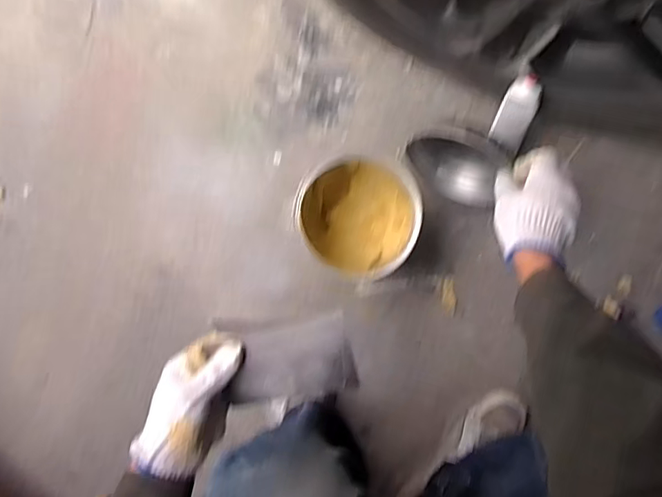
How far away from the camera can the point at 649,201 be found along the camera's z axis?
0.780 metres

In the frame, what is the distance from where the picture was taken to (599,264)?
789 millimetres

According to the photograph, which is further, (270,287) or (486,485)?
(270,287)

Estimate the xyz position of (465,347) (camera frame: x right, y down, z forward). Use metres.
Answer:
(0.199, 0.147, 0.793)

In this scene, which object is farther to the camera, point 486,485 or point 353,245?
point 353,245

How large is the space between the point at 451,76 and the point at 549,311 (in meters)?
0.428

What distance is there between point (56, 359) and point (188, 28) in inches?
20.85

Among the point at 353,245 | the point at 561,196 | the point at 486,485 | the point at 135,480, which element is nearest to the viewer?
the point at 135,480

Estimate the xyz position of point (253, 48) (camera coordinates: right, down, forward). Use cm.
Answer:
(-11.5, -29.5, 79.3)

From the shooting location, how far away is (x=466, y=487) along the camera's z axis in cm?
63.3

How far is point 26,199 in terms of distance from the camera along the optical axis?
0.788m

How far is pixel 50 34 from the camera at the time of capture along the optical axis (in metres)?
0.785

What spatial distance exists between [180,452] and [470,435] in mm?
424

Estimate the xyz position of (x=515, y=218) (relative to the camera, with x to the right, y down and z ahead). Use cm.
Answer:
(19.4, -3.2, 56.4)

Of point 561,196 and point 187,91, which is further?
point 187,91

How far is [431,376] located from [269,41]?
1.802 feet

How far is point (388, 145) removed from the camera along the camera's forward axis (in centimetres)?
78.3

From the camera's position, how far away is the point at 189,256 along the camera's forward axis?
0.799m

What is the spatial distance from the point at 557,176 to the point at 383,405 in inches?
16.49

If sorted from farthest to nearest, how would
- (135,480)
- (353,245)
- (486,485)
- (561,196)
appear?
1. (353,245)
2. (486,485)
3. (561,196)
4. (135,480)

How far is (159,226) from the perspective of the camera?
79.6cm

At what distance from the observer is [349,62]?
0.785 metres

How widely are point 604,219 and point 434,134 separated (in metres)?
0.322
